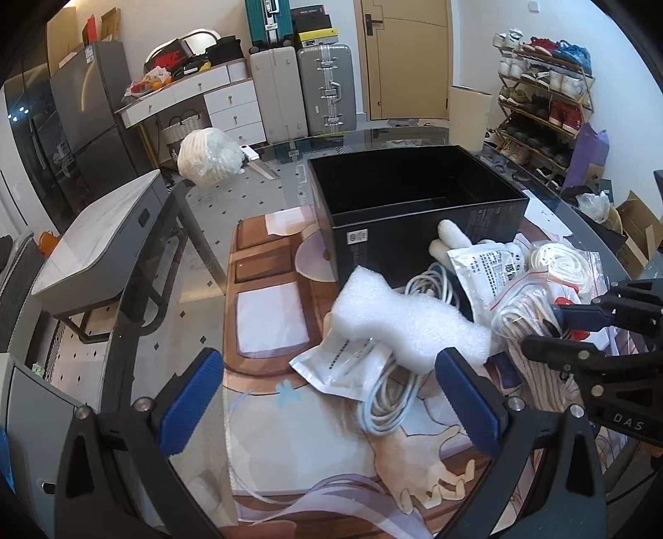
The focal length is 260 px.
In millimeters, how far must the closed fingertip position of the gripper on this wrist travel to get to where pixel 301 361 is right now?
39

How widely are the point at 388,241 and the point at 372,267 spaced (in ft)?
0.080

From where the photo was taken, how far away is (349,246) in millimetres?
160

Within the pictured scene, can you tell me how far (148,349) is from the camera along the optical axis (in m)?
0.235

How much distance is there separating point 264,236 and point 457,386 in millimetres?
237

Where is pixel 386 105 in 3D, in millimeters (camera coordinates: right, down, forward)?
(515, -1521, 1877)

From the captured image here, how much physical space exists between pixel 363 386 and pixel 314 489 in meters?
0.074

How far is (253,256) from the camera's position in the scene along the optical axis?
249 mm

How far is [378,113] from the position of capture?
192.7cm

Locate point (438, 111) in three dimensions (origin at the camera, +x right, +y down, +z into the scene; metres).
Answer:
(1.072, -1.609, 1.954)

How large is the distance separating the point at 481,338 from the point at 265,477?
0.502 ft

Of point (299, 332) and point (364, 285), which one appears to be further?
point (299, 332)

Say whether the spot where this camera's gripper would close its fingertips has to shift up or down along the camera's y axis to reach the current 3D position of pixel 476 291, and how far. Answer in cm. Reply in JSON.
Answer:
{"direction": "up", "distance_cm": 2.4}

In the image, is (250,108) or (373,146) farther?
(250,108)

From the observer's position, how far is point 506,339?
0.130m

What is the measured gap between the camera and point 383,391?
0.134m

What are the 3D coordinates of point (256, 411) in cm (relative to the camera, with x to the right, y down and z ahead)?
(-4.9, 9.1, 14.8)

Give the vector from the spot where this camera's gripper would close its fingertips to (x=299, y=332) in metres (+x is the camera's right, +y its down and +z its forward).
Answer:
(-0.022, 0.008, 0.058)

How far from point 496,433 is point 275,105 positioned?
1.790 metres

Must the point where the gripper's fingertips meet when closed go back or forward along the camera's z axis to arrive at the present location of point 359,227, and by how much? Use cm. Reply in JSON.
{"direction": "forward", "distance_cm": 2.0}

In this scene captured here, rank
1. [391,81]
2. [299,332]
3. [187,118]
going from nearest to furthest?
[299,332], [187,118], [391,81]

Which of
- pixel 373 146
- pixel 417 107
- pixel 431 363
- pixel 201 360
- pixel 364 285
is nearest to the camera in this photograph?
pixel 201 360

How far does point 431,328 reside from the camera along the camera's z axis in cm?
12.3

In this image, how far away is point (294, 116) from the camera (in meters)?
1.447

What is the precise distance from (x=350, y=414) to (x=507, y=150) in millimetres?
2027

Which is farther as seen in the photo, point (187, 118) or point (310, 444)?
point (187, 118)

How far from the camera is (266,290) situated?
0.717ft
